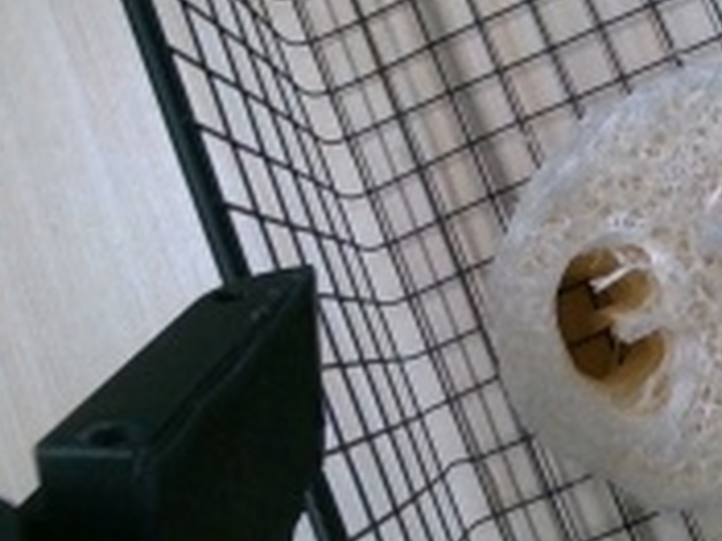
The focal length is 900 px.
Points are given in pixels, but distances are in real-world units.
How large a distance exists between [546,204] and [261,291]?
0.042m

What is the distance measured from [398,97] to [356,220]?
0.031 m

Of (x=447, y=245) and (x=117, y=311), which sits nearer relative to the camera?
(x=447, y=245)

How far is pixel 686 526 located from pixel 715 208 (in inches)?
4.02

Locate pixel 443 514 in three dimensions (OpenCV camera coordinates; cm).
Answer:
(1.9, 5.5, 20.5)

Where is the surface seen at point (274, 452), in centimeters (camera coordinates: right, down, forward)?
(-0.8, 1.7, 8.9)

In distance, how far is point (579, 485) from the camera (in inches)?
7.71

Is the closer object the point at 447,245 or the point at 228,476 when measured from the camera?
the point at 228,476

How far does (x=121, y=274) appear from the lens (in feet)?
0.759

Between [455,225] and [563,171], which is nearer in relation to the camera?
[563,171]

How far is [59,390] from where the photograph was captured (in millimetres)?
233

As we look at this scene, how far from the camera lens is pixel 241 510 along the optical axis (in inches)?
3.25

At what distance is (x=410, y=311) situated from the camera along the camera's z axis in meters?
0.210

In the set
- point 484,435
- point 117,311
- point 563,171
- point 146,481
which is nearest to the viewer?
point 146,481

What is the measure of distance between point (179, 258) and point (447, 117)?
0.236ft

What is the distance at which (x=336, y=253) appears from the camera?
21.6 cm

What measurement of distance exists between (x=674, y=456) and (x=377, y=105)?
0.123 meters

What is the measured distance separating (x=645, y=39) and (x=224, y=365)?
6.01 inches

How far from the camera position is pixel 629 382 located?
0.406 ft

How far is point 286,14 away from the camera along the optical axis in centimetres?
22.4

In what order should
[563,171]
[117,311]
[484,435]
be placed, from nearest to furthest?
[563,171], [484,435], [117,311]

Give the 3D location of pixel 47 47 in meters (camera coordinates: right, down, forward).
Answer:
(-0.075, -0.055, 0.241)

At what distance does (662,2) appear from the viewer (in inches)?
7.74
